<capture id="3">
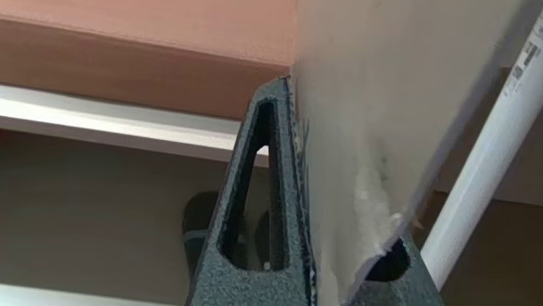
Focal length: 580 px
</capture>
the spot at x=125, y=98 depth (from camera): 65 centimetres
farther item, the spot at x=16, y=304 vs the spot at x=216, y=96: the spot at x=16, y=304
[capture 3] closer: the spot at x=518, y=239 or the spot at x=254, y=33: the spot at x=254, y=33
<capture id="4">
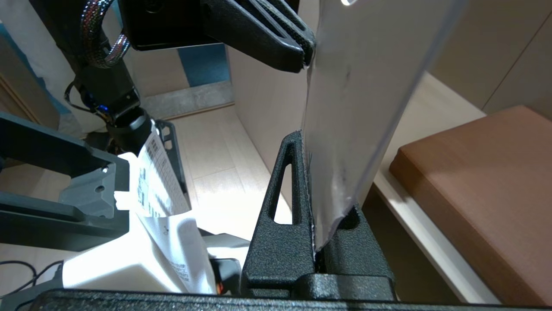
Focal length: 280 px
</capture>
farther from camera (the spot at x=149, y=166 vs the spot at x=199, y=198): the spot at x=199, y=198
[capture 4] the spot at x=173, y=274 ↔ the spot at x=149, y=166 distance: 13 centimetres
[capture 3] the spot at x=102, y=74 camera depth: 63 centimetres
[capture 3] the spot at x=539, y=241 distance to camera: 125 centimetres
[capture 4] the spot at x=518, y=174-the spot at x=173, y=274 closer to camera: the spot at x=173, y=274
